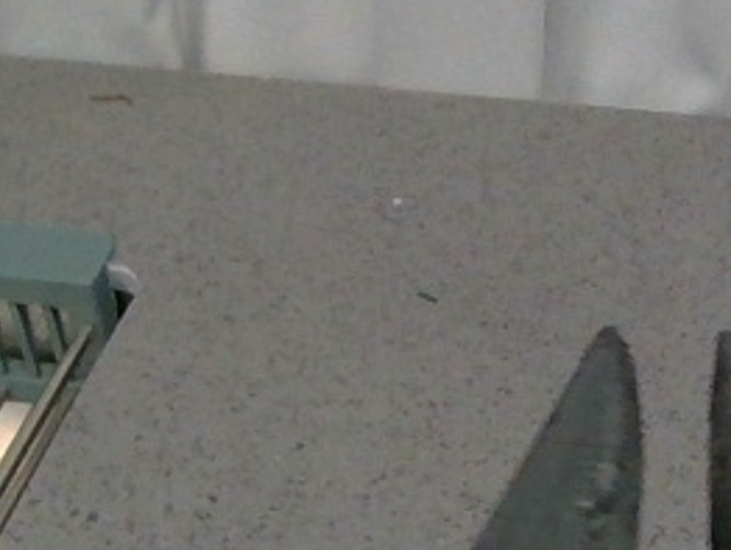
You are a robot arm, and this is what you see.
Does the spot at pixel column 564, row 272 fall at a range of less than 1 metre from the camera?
yes
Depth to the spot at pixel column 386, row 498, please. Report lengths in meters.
0.439
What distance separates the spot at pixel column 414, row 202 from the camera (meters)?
0.581
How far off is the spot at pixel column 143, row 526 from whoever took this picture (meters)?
0.437
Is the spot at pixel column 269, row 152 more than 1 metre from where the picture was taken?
no
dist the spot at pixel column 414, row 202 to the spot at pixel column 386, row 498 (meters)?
0.188
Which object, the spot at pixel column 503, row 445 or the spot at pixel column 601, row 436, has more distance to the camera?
spot at pixel column 503, row 445
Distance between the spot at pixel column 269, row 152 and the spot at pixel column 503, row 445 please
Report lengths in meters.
0.239
